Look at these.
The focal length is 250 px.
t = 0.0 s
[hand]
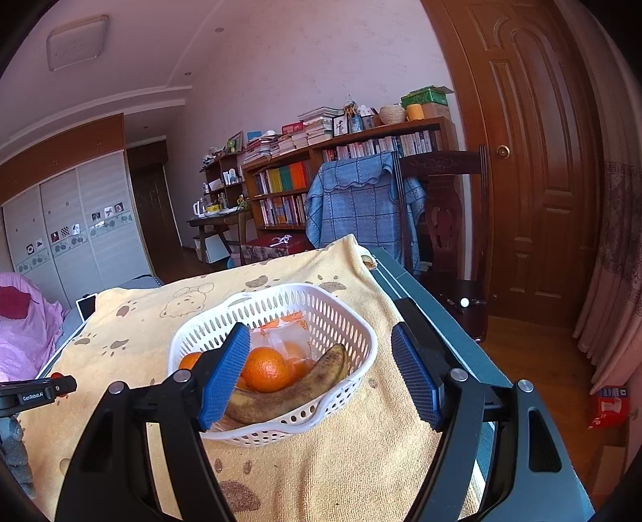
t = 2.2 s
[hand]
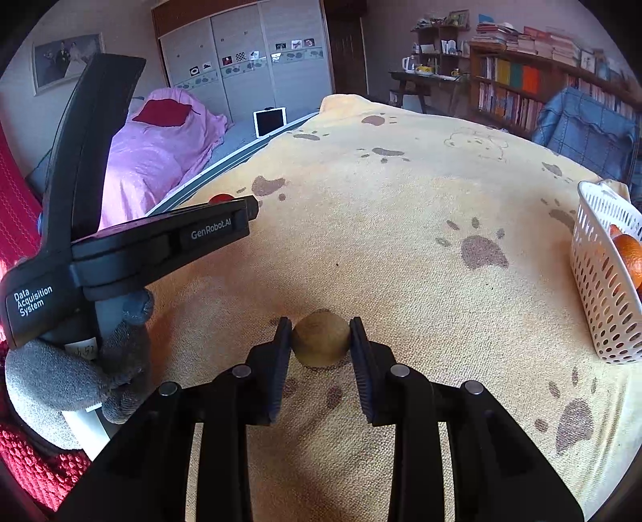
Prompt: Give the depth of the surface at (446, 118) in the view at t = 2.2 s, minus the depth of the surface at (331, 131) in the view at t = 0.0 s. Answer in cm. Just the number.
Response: -94.3

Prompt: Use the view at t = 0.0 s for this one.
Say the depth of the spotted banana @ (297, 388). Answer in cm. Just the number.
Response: 16.4

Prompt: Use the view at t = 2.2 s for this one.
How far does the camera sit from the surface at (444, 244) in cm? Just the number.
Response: 18.0

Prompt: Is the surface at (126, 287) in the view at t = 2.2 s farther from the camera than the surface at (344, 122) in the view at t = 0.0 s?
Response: No.

